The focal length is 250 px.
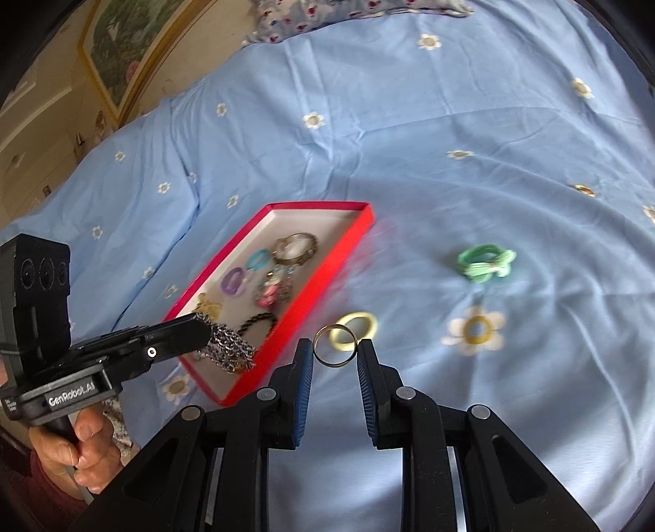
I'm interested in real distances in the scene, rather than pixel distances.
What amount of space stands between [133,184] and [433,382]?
3.377 feet

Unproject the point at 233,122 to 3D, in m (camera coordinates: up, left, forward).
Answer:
(0.446, 0.282, 0.568)

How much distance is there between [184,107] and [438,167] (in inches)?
35.74

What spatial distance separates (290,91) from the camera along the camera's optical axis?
0.46 m

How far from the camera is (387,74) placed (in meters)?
0.39

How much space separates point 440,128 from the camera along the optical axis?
0.37 m

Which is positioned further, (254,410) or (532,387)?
(532,387)

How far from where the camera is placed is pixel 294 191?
53.1cm

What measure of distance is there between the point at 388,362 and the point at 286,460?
0.348ft

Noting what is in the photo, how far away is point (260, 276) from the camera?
334mm

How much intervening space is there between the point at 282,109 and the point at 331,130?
141 millimetres

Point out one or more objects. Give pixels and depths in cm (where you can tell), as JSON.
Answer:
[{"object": "red box", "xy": [286, 323], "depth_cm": 23.0}, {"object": "ring", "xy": [335, 346]}, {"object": "bed", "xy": [409, 143], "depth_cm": 40.4}]

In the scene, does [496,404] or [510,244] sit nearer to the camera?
[496,404]

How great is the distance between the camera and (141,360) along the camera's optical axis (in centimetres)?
10.4

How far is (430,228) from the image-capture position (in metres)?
0.26

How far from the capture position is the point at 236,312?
0.988 ft

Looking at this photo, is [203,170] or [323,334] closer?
[323,334]

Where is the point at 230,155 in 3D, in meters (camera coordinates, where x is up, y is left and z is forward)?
(0.371, 0.302, 0.633)
